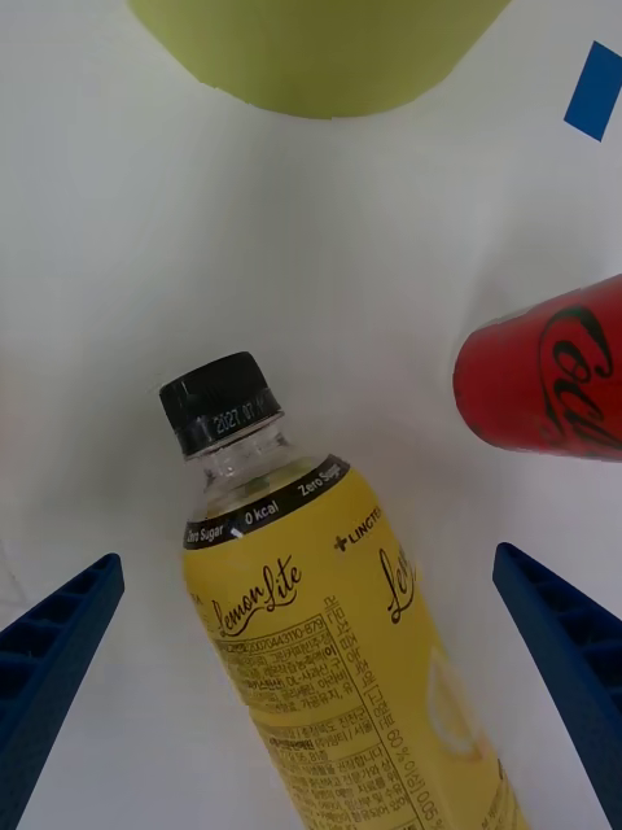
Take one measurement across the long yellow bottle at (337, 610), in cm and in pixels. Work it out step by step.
Real size ≈ 6.0 cm
Edge pixels: (223, 664), (415, 574)
Size in the image = √((415 − 223)² + (664 − 574)²) = 212 px
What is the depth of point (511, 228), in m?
0.206
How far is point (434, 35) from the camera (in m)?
0.157
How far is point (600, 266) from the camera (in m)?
0.213
